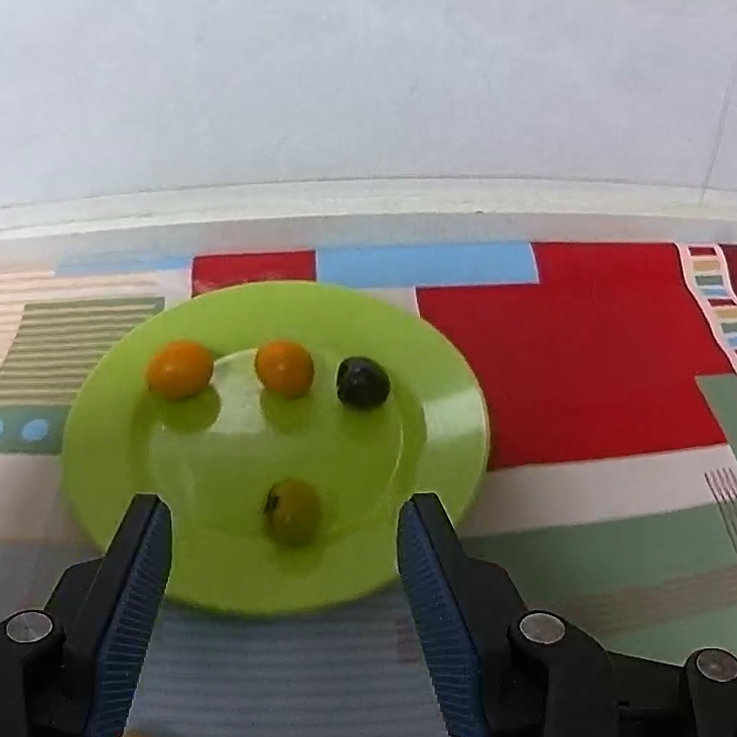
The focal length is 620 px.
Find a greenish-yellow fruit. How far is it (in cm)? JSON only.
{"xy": [293, 513], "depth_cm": 25.8}
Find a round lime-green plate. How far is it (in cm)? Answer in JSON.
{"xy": [435, 445], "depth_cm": 29.6}
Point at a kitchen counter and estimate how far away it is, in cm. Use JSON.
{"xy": [627, 224], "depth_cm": 40.4}
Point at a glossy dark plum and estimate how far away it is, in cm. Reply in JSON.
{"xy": [361, 381], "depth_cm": 31.4}
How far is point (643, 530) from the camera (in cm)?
26.1
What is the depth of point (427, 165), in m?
0.403
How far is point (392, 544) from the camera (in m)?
0.257
